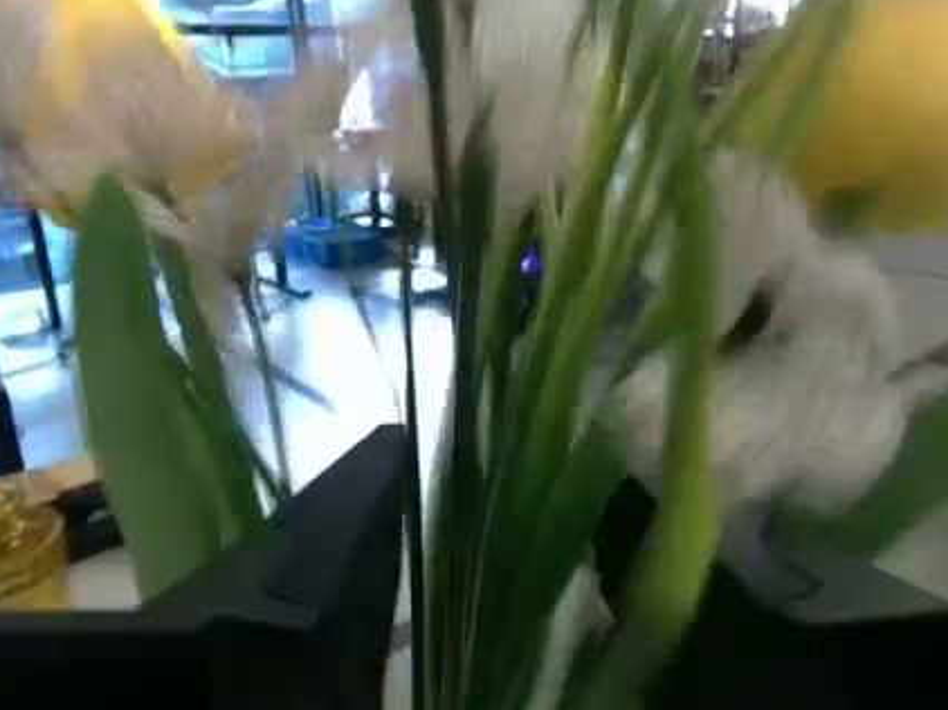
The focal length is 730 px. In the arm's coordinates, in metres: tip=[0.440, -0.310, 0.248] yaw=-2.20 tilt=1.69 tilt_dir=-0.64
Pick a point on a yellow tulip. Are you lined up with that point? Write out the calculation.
Yellow tulip: pixel (908, 138)
Spot straight below the gripper: (515, 459)
Gap right in the image ≈ 0.053 m
Gap up in the image ≈ -0.003 m
Image right, in the arm's axes = (cos(yaw), sin(yaw)) = (cos(-2.20), sin(-2.20)) = (-0.589, -0.808)
Image up, in the arm's axes = (-sin(yaw), cos(yaw)) = (0.808, -0.589)
Move = gap right × image right + gap up × image up = 0.053 × (-0.589, -0.808) + (-0.003) × (0.808, -0.589) = (-0.034, -0.041) m
New position = tip + move = (0.440, -0.310) + (-0.034, -0.041) = (0.406, -0.351) m
Distance to move = √((-0.034)² + (-0.041)²) = 0.053 m
Lined up (within 0.02 m)? 0.053 ≥ 0.02, so no
